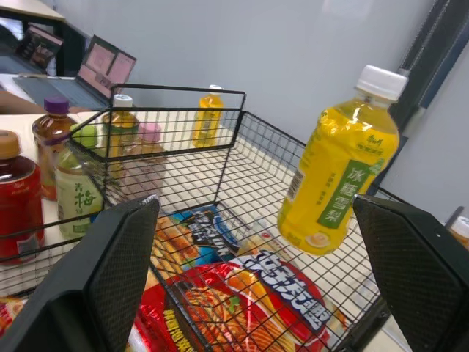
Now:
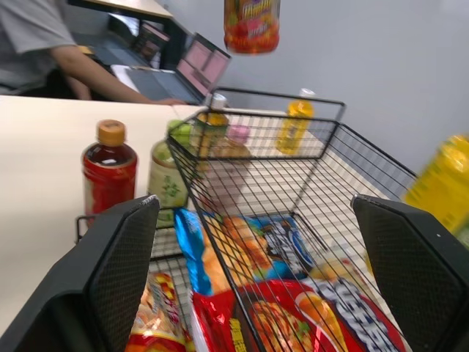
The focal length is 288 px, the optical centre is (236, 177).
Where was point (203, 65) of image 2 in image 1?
[107, 69]
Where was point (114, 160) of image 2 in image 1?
[10, 175]
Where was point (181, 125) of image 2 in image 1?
[83, 126]
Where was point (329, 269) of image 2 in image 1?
[250, 244]
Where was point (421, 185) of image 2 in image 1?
[308, 151]
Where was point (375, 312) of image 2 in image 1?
[295, 273]
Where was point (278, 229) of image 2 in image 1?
[202, 219]
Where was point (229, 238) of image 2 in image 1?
hidden
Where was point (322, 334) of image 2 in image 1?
[252, 302]
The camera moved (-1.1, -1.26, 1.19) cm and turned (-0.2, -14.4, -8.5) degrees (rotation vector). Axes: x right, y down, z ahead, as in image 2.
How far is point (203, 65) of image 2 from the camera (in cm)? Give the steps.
Match in image 1: (107, 69)
Lens distortion: small
Corrected for the turn = (107, 69) rotated by (0.2, 14.4, 8.5) degrees = (202, 64)
Shift in x = 202 − 203 = -1 px, too small to triangulate
Estimated depth ≈ 119.2 cm
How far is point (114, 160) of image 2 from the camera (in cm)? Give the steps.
Match in image 1: (10, 175)
Lens distortion: small
Corrected for the turn = (10, 175) rotated by (0.2, 14.4, 8.5) degrees = (112, 151)
Shift in y = 151 − 160 = -9 px, too small to triangulate
Estimated depth ≈ 31.0 cm
